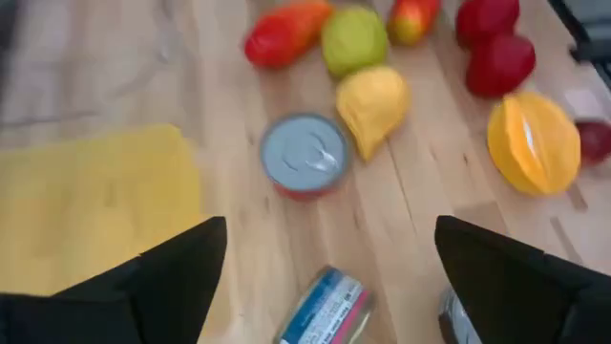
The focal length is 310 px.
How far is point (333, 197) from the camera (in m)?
0.317
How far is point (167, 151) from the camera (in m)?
0.344
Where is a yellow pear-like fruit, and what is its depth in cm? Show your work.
Pixel: (374, 103)
Edges: (346, 125), (409, 92)
Apparent size = sqrt((409 - 346)^2 + (125 - 92)^2) = 71 px
Real size ≈ 6.8 cm
Depth = focal length * real size / apparent size = 310 * 6.8 / 71 = 29.7 cm
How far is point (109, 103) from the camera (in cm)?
37.2
